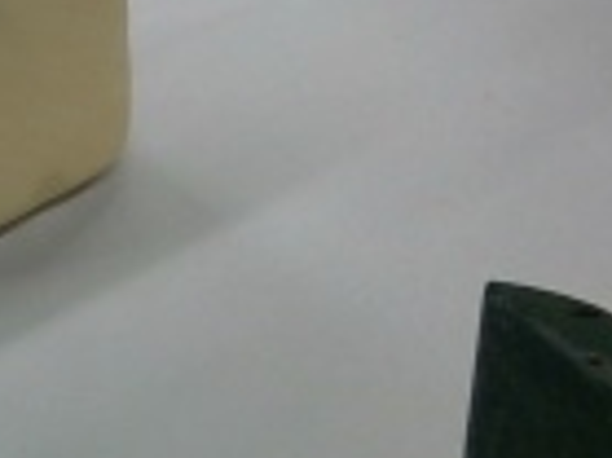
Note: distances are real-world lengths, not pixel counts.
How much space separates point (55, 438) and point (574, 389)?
12.8 centimetres

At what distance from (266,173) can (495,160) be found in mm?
61

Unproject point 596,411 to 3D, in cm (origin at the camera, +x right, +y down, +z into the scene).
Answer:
(2.4, 1.6, 8.6)

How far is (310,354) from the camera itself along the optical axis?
0.698 feet

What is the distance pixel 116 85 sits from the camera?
23.1cm

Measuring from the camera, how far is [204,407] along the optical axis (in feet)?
0.652

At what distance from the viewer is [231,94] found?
0.289 metres

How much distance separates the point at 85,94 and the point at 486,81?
130mm

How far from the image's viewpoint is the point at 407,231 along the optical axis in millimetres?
247

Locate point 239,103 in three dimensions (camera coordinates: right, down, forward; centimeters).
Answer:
(-2.1, -3.7, 28.5)

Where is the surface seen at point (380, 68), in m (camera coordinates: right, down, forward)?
(0.021, -0.048, 0.304)

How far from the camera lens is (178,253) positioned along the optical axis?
234 mm

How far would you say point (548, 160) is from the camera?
10.74 inches

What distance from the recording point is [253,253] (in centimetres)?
23.6

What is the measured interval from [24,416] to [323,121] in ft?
0.423

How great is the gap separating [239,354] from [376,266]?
0.044 meters

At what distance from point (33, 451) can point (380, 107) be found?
0.149m

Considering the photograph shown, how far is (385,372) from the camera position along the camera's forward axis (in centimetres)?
21.1
